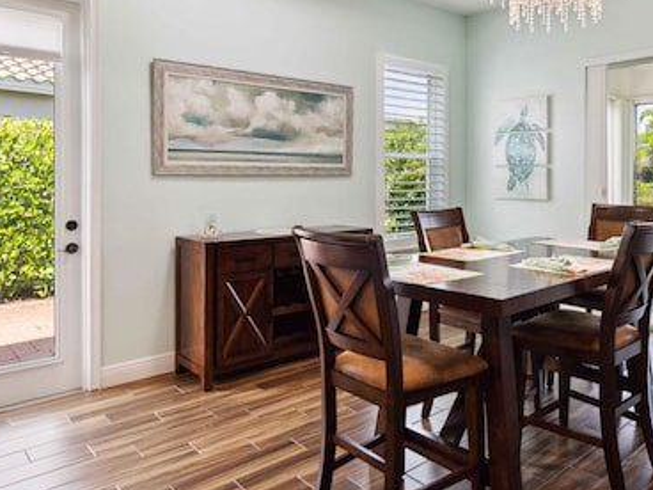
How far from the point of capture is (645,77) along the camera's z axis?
14.0 feet

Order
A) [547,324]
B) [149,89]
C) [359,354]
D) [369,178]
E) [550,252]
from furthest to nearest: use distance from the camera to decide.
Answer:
[369,178], [149,89], [550,252], [547,324], [359,354]

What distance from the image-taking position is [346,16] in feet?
14.8

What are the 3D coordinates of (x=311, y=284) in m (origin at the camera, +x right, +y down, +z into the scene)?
(-0.05, 0.14, 2.08)

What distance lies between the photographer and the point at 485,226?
5.52 meters

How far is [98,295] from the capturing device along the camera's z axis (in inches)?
138

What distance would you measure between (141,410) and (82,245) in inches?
41.2

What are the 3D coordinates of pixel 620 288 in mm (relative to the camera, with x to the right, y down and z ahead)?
(1130, 166, 2041)

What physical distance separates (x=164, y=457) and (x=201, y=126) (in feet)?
6.82

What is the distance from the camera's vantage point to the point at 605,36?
4382mm

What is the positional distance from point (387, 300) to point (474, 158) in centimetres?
421

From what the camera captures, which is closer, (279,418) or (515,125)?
(279,418)

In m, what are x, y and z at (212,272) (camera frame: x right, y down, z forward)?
(-0.68, 0.16, 3.46)

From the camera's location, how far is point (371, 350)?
1848mm

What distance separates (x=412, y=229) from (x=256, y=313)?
83.1 inches

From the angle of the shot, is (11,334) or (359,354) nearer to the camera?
(359,354)

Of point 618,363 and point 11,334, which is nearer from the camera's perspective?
point 618,363

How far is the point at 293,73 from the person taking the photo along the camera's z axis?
4209mm

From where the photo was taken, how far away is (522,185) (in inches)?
202

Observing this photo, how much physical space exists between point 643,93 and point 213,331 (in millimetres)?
3884

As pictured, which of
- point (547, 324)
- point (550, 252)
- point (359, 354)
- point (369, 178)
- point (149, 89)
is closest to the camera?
point (359, 354)

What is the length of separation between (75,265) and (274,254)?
1182 mm

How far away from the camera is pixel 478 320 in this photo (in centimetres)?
265
